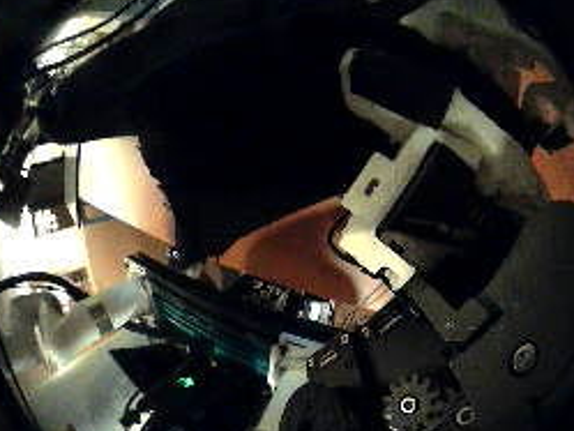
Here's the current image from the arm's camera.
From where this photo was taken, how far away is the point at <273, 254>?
About 14.5 centimeters from the camera.
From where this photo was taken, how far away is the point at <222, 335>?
About 26.6 centimeters from the camera.
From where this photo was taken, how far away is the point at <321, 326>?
About 23.2 centimeters from the camera.
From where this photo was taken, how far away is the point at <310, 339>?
About 20.3 centimeters from the camera.
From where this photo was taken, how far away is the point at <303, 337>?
About 20.6 centimeters from the camera.
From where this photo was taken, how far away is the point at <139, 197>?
About 21.2 centimeters from the camera.
